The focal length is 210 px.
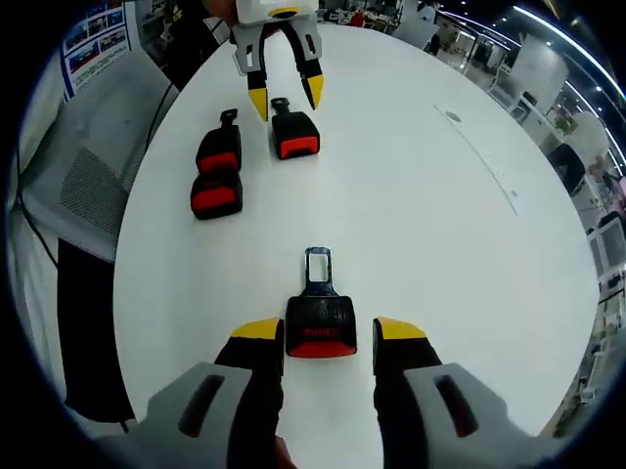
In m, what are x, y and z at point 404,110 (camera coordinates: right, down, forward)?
(0.166, -0.241, 0.330)

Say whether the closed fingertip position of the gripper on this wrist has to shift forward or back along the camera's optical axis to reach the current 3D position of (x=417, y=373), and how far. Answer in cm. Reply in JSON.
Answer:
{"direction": "back", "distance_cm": 6.9}

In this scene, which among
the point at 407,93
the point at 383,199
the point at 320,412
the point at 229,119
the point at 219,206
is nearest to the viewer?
the point at 320,412

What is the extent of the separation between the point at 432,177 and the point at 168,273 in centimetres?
33.4

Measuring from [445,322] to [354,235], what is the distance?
12.6 cm

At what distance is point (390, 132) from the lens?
0.29m

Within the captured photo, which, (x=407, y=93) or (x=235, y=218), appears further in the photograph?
(x=407, y=93)

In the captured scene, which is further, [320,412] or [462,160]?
[462,160]

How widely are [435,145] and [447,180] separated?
0.281ft

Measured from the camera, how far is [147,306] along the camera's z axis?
0.462ft

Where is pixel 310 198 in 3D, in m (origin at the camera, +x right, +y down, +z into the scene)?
(-0.009, -0.036, 0.211)

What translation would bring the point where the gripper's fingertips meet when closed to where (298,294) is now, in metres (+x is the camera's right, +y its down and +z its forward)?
(-0.021, -0.012, 0.039)

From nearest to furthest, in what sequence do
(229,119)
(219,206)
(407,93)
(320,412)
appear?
(320,412) → (219,206) → (229,119) → (407,93)

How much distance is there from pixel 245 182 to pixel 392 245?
0.556 feet

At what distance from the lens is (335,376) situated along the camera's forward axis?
0.442 feet

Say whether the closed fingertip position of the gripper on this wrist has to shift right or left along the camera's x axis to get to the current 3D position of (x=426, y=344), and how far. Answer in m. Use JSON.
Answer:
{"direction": "right", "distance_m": 0.044}

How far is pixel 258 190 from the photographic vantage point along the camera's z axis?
0.693 ft

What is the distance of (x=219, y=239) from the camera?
0.595 ft

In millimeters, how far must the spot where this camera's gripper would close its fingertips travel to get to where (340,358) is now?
42

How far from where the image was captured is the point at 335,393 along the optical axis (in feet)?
0.42

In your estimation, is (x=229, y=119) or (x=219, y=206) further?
(x=229, y=119)

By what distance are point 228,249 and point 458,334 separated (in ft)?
0.78

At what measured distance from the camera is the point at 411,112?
331 mm

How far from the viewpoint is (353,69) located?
394mm

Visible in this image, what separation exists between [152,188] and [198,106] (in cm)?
21.8

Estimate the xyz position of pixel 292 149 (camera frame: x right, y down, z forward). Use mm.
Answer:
(-30, -95, 220)

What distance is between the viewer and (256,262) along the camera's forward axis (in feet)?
0.57
